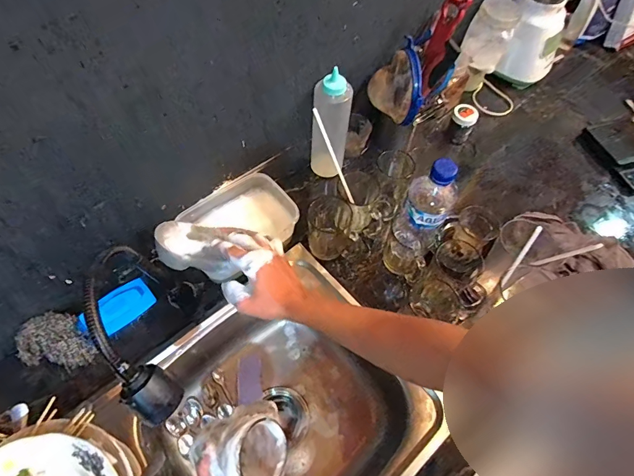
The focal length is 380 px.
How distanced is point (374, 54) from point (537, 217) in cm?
46.8

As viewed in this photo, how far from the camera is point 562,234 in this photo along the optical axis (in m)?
0.76

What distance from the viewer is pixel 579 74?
42.97 inches

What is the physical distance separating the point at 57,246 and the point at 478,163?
32.23 inches

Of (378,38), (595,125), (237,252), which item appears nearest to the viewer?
(237,252)

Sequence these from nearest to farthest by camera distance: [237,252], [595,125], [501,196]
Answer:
[237,252] < [501,196] < [595,125]

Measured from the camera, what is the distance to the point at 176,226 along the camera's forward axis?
0.60 metres

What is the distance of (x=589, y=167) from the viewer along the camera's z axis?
0.89 meters

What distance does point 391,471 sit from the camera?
1.928ft

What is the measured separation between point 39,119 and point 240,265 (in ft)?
0.90

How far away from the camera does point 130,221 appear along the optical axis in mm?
590

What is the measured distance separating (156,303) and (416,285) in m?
0.45

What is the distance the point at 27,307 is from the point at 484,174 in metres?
0.89

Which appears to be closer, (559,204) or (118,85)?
(118,85)

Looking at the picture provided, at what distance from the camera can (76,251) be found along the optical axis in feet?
1.87

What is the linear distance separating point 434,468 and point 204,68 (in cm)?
65.4

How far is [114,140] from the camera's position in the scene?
1.577 feet

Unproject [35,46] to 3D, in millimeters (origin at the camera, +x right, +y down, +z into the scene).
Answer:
(-264, -179, 358)

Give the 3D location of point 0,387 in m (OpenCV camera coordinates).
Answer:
(-0.519, 0.244, 0.625)

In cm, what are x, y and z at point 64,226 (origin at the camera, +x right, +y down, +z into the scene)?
(-34.8, -1.6, 52.6)

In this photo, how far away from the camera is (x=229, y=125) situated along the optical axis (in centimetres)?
60.8

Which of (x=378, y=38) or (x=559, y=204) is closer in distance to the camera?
(x=378, y=38)

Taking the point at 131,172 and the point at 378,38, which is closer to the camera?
the point at 131,172
